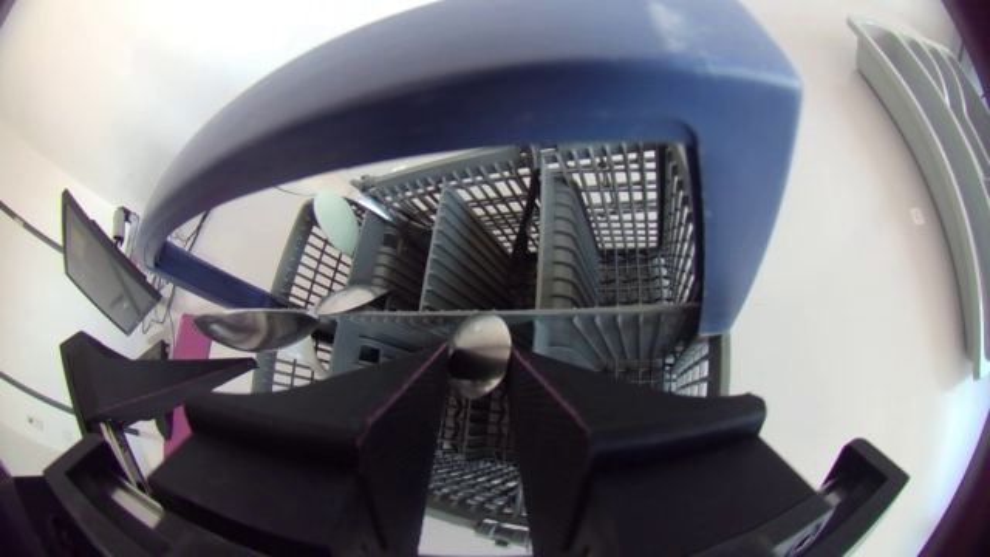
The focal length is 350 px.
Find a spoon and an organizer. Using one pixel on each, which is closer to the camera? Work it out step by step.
Spoon: at (483, 372), depth ≈ 10.2 cm
Organizer: at (562, 222), depth ≈ 14.5 cm
Compare the depths: 10.2 < 14.5
Closer to the camera: spoon
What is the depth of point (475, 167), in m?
0.159
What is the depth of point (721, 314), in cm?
7.0
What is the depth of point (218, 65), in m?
0.596
